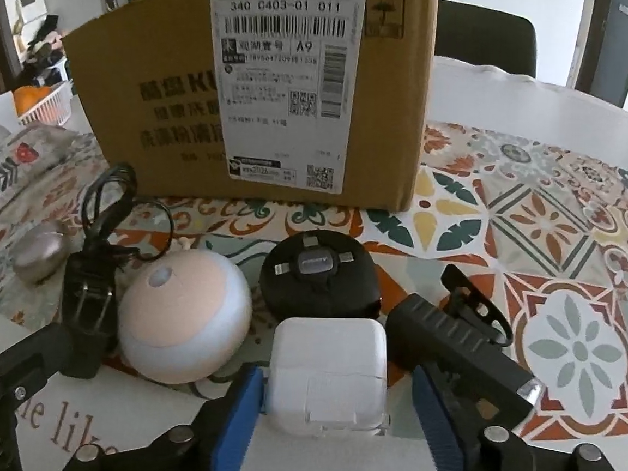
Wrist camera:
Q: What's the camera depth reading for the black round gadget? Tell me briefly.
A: About 5.9 inches.
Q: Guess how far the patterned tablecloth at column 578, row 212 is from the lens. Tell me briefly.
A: Around 8.5 inches.
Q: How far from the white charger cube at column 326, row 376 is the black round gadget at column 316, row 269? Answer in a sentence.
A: It comes to 2.1 inches.
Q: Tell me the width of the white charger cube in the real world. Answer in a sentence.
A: It measures about 1.6 inches.
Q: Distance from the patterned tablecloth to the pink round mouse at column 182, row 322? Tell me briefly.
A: Approximately 11.1 inches.
